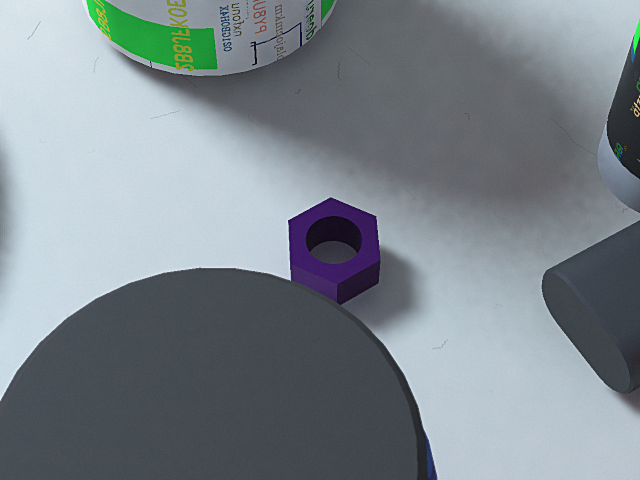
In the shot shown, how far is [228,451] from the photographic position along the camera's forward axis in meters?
0.226

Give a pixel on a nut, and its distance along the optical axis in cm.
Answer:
(338,228), 36.7 cm

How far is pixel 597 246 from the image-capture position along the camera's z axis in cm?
34.9

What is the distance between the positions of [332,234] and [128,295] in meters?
0.134

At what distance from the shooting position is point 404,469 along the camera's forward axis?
224 mm

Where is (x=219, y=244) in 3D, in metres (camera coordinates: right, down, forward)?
(-0.030, 0.001, 0.372)

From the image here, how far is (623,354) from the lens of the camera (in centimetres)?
32.9

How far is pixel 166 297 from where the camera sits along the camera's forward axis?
24.3 cm

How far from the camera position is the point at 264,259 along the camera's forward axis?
36.9 centimetres

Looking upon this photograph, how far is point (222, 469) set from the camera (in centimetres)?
22.4

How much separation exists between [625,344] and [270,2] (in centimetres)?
14.7

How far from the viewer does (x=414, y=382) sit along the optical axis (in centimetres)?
34.8

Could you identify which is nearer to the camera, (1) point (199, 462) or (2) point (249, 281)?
(1) point (199, 462)

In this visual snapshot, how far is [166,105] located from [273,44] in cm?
4.0

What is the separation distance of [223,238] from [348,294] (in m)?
0.043

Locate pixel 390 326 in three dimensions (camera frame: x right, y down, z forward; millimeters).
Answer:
(20, 25, 357)

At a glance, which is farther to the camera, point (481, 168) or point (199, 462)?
point (481, 168)
